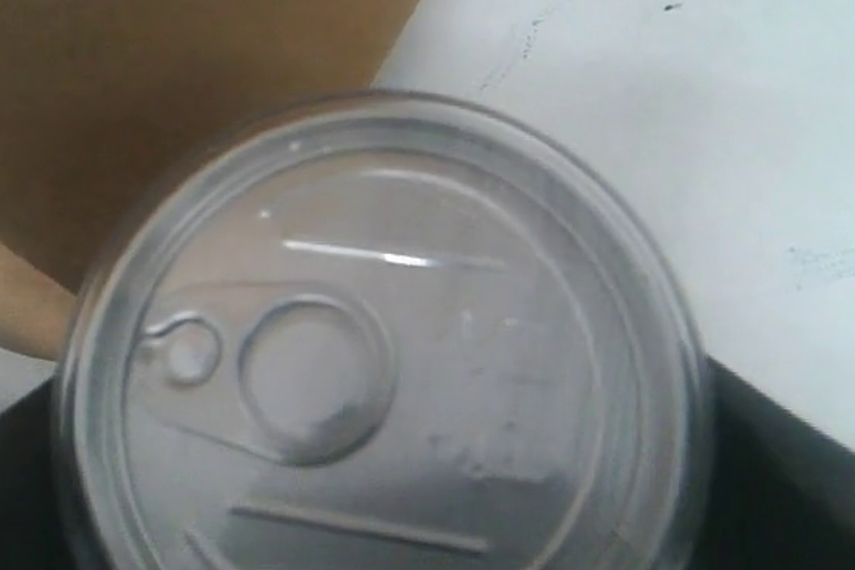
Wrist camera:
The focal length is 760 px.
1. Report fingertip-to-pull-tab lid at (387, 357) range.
3.4 cm, roughly.
